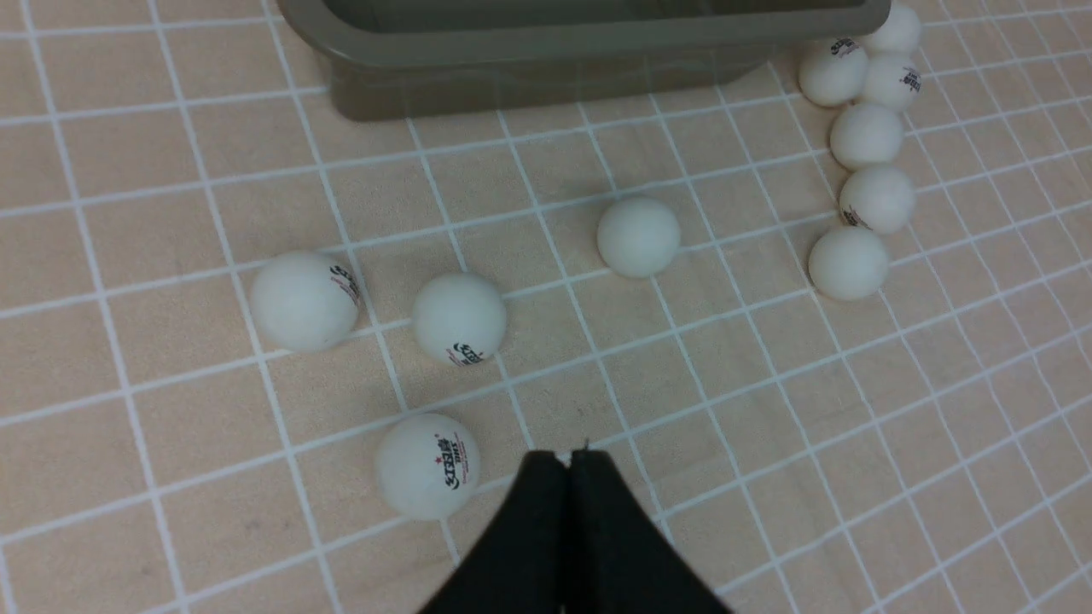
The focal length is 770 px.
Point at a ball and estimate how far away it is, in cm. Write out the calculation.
Position in the image: (304, 292)
Edges: (260, 272), (349, 331)
Apparent size = √((349 − 260)² + (331 − 272)²) = 107 px
True size ≈ 3.9 cm
Distance from the camera = focal length × true size / apparent size = 770 × 3.9 / 107 = 28.1 cm
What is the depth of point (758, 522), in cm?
37.4
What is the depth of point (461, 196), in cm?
37.3
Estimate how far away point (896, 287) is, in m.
0.47
